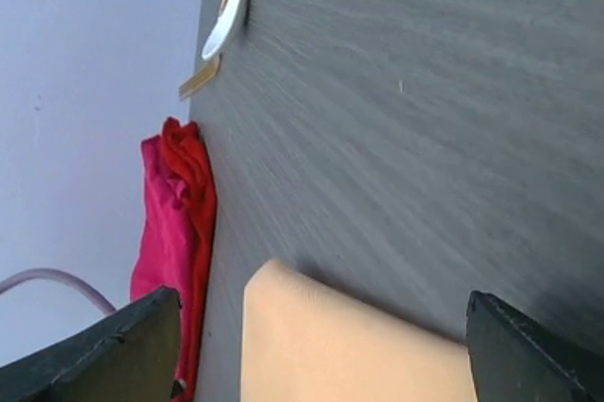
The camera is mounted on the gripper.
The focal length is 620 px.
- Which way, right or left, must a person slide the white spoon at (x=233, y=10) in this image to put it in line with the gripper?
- Right
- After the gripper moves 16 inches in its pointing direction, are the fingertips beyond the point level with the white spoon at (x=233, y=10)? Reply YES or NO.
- YES
